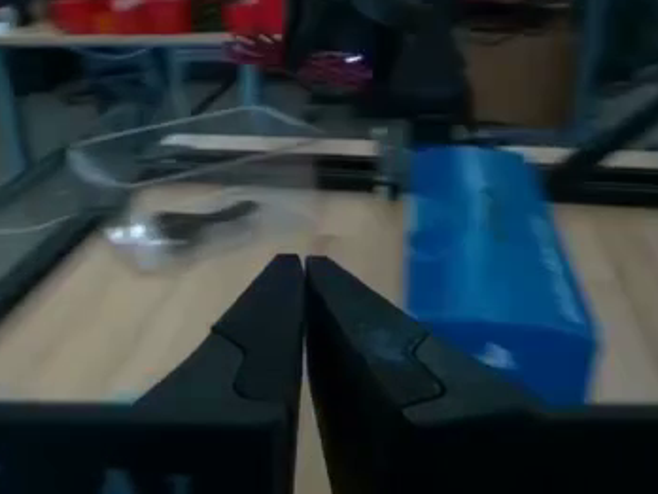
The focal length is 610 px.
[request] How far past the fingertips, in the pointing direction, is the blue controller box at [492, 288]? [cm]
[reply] 10.2
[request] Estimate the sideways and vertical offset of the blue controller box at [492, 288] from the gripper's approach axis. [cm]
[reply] 7.7 right, 5.8 down
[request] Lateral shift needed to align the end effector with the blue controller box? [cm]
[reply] 7.7 right
